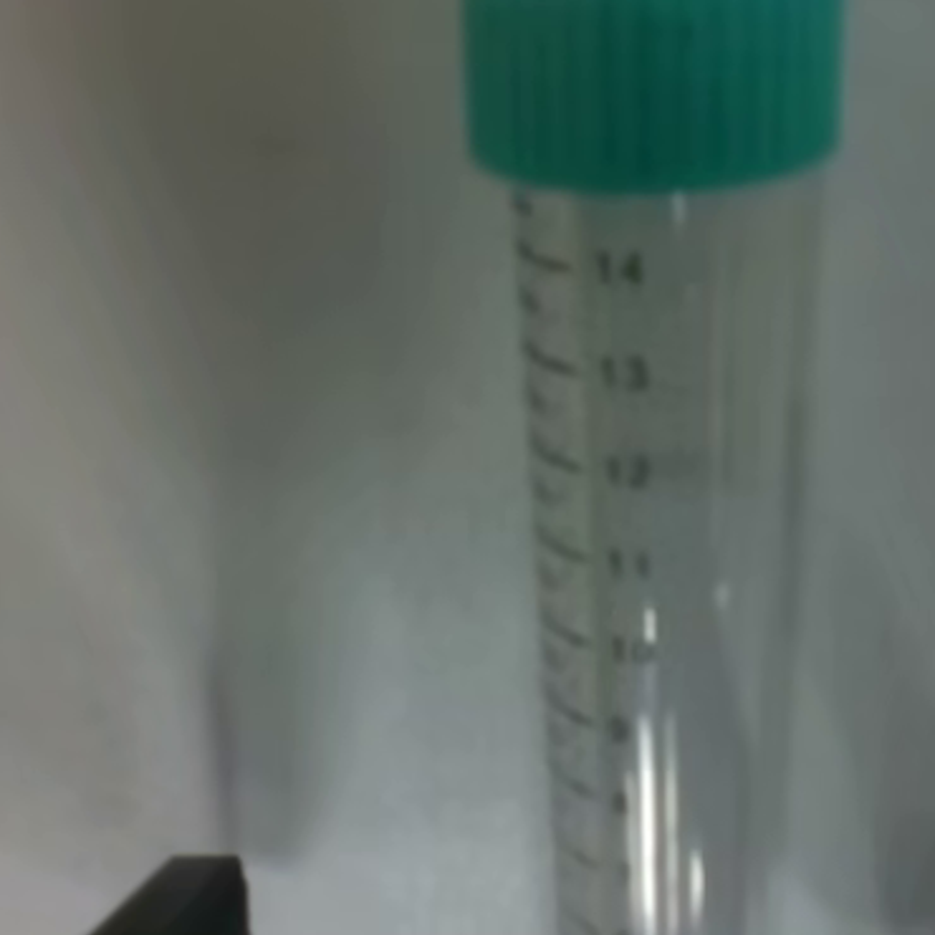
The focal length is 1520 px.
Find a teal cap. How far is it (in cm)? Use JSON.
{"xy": [622, 77], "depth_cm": 8.8}
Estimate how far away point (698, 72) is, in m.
0.088
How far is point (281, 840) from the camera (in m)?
0.126
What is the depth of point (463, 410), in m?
0.107
